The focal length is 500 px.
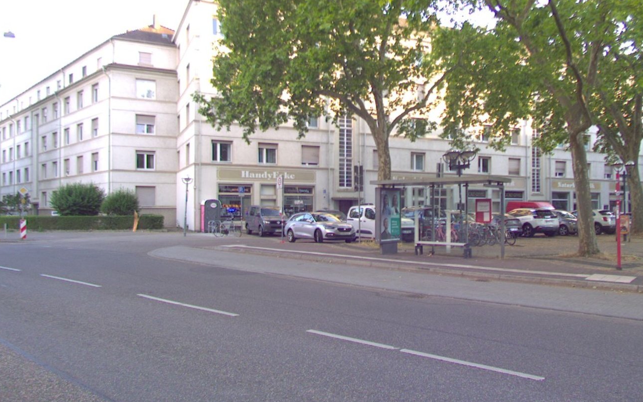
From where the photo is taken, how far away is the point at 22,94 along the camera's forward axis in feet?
201

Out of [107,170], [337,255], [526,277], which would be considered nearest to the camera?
[526,277]

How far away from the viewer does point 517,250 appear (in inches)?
731

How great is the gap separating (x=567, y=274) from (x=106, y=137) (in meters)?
39.9

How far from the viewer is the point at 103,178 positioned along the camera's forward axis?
43210mm

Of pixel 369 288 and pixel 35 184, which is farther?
pixel 35 184

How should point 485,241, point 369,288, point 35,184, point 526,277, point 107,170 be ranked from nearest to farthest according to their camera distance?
1. point 369,288
2. point 526,277
3. point 485,241
4. point 107,170
5. point 35,184

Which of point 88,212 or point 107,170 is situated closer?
point 88,212

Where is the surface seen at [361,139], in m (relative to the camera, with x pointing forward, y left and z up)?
(41.47, -3.38, 5.02)

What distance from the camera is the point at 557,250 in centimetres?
1848

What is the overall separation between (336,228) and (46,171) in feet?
147

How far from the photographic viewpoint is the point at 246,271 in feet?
46.1

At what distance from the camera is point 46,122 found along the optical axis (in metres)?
54.8

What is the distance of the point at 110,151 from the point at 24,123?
2673cm

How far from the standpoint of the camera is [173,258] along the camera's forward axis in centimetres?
1732

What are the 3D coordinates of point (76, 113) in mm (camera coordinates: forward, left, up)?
(47898, 23282, 8145)

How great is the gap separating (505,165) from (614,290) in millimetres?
39690

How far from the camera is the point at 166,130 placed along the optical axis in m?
43.9

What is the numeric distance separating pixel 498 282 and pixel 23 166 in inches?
2529

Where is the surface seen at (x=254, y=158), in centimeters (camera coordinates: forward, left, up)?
(3769, 508, 309)

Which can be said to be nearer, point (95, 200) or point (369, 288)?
point (369, 288)

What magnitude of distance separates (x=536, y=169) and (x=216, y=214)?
33.2m

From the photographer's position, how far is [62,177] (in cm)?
5075
